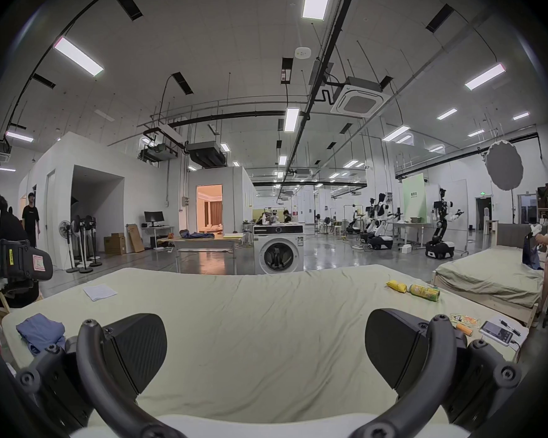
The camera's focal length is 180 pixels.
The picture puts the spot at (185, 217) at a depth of 6.47 m.
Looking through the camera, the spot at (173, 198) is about 6.03 m away.
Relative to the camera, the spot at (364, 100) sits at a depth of 2.83 m.
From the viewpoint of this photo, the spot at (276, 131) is 7.90 m away.
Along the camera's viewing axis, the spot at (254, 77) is 4.39 m out.
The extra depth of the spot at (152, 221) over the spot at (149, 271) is 3.91 m.
